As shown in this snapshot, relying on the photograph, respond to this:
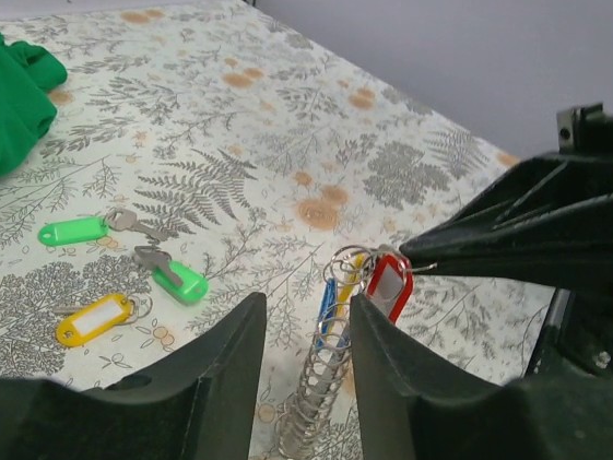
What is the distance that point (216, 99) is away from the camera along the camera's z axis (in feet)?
1.74

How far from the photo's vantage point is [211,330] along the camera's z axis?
0.350ft

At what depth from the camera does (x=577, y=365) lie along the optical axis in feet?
1.20

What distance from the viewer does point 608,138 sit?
18.0cm

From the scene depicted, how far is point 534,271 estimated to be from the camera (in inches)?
6.27

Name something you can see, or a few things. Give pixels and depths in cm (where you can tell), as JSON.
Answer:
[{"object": "coil", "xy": [315, 388]}, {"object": "yellow tag", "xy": [94, 317], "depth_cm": 28.0}]

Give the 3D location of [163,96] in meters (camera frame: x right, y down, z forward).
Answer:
(-0.167, -0.155, 0.504)

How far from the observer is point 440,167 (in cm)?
55.7

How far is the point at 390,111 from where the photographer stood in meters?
0.64

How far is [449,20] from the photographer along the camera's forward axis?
0.67 metres

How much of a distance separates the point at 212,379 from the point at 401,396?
3.3cm

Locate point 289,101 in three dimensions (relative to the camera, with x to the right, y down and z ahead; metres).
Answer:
(-0.023, -0.172, 0.578)

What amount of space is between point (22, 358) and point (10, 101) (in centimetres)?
20.9

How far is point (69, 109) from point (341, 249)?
12.28 inches

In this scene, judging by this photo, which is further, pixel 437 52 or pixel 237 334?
pixel 437 52

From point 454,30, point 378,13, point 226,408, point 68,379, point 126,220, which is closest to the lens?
point 226,408

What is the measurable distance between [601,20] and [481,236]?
0.58 meters

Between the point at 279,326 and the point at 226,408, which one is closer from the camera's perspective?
the point at 226,408
